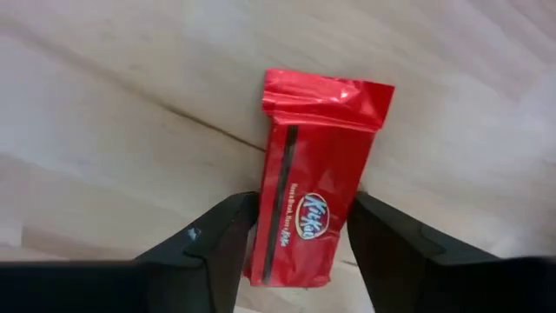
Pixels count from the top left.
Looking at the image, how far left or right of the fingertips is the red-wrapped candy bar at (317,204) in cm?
It's 0.3 cm to the right.

